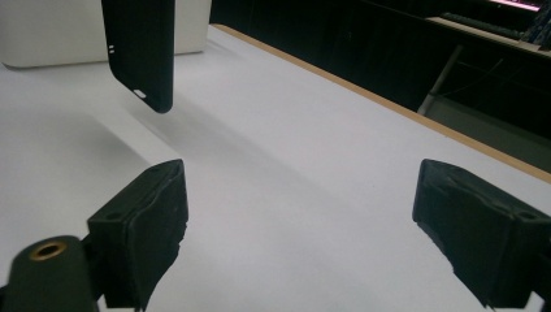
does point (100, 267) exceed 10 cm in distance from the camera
no
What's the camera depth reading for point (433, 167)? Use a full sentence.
Point (433, 167) appears at a camera distance of 8.7 cm.
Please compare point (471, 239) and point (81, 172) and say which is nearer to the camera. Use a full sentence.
For point (471, 239) versus point (81, 172), closer to the camera is point (471, 239).
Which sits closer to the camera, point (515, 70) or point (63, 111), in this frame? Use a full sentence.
For point (515, 70) versus point (63, 111), closer to the camera is point (63, 111).
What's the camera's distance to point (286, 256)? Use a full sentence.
The camera depth at point (286, 256) is 19.3 cm.
